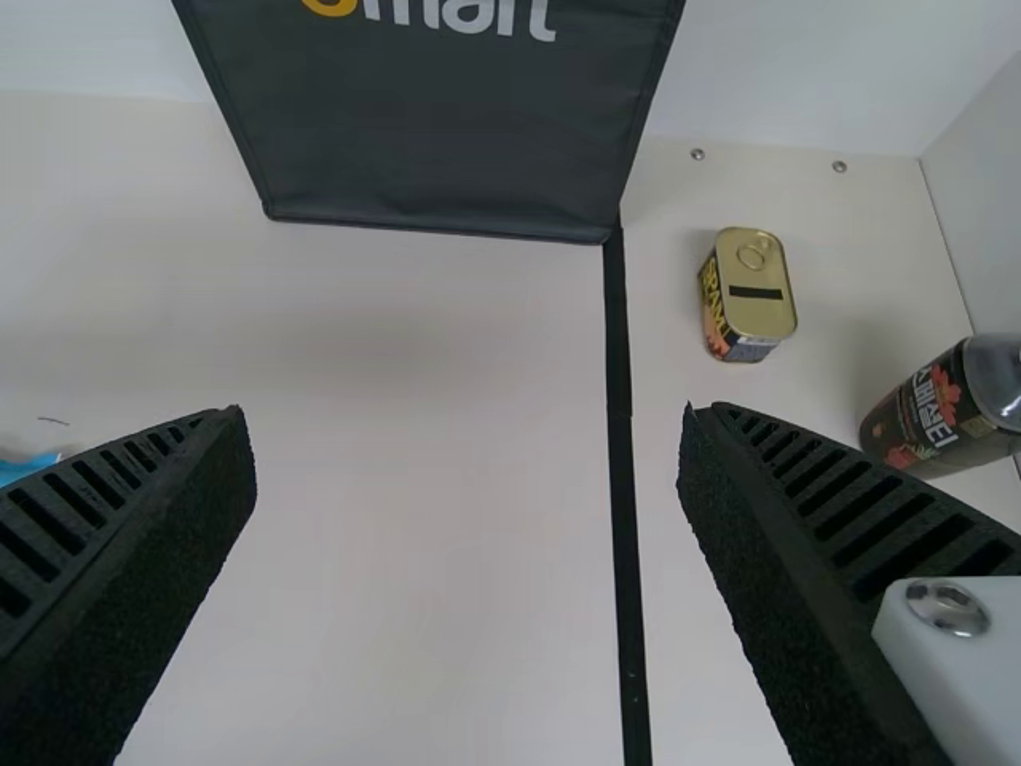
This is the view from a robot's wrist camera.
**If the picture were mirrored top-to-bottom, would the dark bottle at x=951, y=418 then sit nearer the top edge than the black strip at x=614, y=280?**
Yes.

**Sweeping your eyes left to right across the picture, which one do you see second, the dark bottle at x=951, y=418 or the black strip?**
The dark bottle.

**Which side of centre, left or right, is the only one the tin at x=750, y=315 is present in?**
Right.

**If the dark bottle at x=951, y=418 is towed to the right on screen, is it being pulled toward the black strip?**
No.

